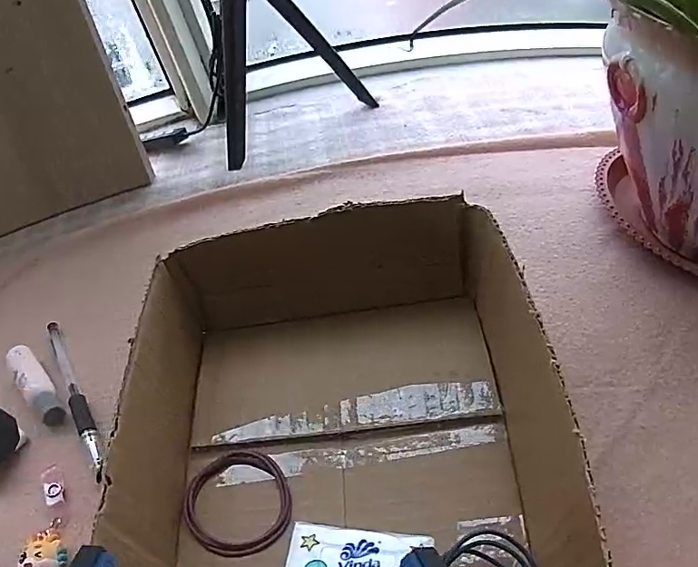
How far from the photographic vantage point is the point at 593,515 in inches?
6.03

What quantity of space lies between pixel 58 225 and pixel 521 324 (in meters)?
0.422

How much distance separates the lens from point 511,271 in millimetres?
238

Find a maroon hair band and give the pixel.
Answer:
(237, 513)

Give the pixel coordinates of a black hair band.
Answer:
(511,566)

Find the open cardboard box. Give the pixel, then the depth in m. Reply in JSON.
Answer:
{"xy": [557, 418], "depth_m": 0.189}

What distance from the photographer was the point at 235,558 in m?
0.216

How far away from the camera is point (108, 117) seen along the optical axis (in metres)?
0.443

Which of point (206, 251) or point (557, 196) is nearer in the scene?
point (206, 251)

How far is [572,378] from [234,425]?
17.2 cm

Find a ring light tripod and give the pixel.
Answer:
(240, 28)

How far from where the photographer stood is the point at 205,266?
29.0 centimetres

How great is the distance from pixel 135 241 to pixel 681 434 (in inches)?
15.18

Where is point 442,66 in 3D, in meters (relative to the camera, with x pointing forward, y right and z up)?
(0.561, 0.104, 0.233)

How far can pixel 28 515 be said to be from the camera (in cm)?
24.9

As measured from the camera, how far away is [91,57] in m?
0.412

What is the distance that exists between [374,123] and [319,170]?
91 millimetres

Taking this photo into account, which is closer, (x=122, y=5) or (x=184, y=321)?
(x=184, y=321)

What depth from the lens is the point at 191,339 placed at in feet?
0.962

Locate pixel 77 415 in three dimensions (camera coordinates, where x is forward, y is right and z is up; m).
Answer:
(0.285, -0.154, -0.071)

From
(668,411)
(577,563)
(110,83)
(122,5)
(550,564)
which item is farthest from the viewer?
(122,5)
